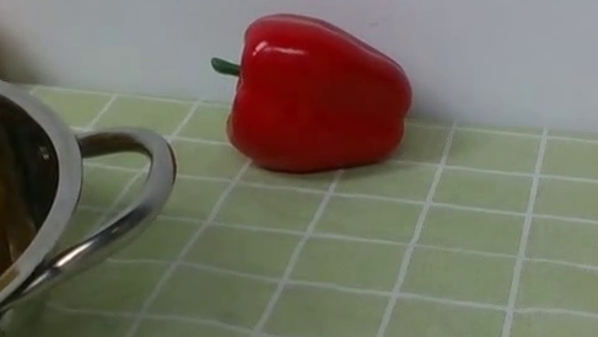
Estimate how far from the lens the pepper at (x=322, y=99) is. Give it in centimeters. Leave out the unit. 52.9
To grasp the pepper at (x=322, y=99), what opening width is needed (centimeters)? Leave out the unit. 8.7
